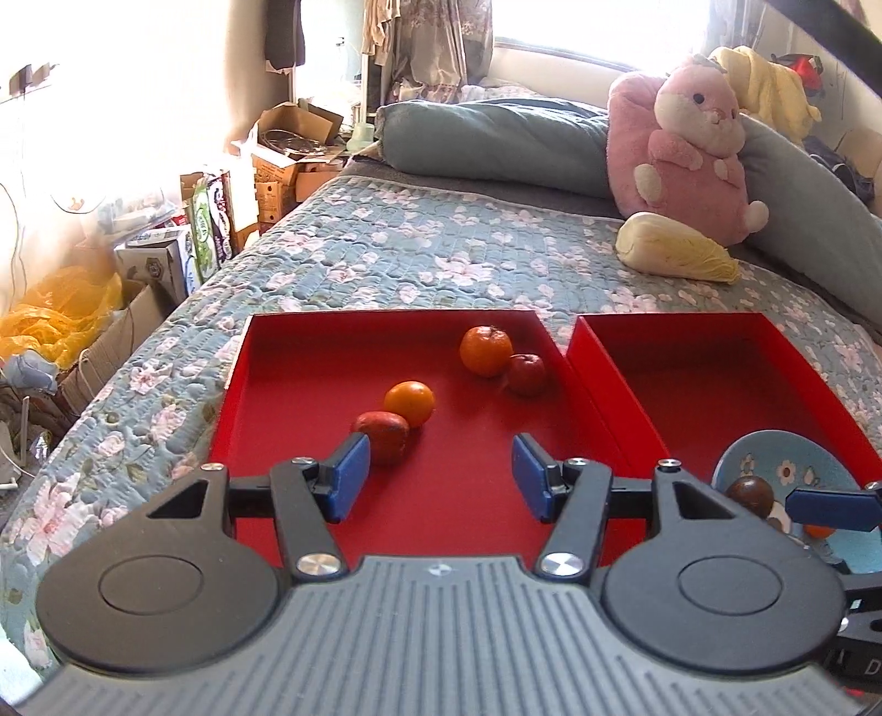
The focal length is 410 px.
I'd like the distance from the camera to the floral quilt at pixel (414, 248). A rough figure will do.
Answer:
Around 49 centimetres.
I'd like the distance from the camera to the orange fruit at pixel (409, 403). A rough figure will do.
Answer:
Around 26 centimetres.
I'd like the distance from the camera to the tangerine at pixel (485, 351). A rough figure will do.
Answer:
Around 31 centimetres.
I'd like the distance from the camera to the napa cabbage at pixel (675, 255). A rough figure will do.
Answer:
Around 48 centimetres.
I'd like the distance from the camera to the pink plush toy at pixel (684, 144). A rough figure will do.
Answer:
Around 54 centimetres.
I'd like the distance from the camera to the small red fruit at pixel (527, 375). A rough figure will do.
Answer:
Around 30 centimetres.
